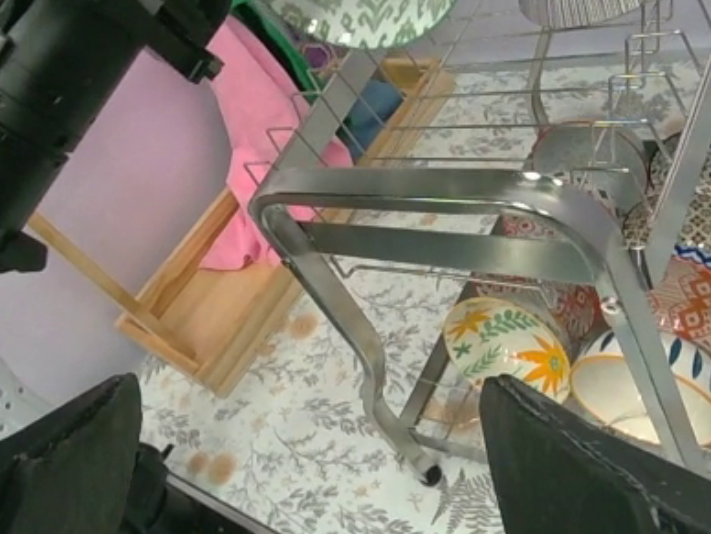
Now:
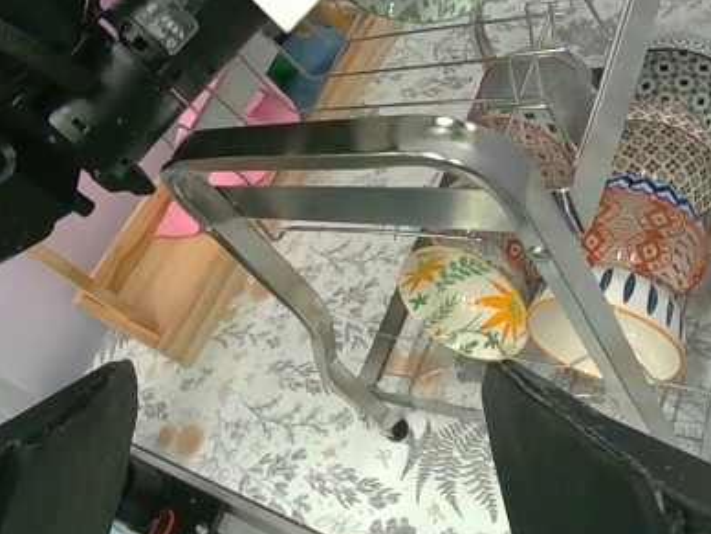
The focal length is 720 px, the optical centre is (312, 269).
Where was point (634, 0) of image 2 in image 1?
[709, 81]
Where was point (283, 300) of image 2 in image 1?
[344, 334]
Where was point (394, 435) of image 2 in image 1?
[428, 480]
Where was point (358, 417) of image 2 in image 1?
[393, 459]
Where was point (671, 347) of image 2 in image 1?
out of view
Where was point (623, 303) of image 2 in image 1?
[670, 366]
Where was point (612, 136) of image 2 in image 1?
[682, 203]
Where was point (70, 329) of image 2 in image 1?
[109, 351]
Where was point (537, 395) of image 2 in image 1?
on the gripper
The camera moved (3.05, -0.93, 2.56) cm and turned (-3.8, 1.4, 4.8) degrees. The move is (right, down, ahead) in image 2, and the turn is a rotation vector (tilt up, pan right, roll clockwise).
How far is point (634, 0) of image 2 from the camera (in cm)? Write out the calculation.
Same point in image 1: (709, 81)
Lens distortion: small
With the camera's turn undone = (709, 81) rotated by (3.8, -1.4, -4.8) degrees = (675, -1)
Shift in x = 675 - 634 = 41 px
Pixels from centre = 675 - 312 = 363 px
Depth = (focal length · move right - pixels from centre · move ahead) / shift = (720 · 3.05 - 363 · 2.56) / 41 = (2196 - 929.28) / 41 = 1266.72 / 41 = 30.9 cm
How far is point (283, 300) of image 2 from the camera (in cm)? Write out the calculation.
Same point in image 1: (344, 334)
Lens distortion: small
With the camera's turn undone = (344, 334) rotated by (3.8, -1.4, -4.8) degrees = (330, 284)
Shift in x = 330 - 283 = 47 px
Pixels from centre = 330 - 312 = 18 px
Depth = (focal length · move right - pixels from centre · move ahead) / shift = (720 · 3.05 - 18 · 2.56) / 47 = (2196 - 46.08) / 47 = 2149.92 / 47 = 45.7 cm
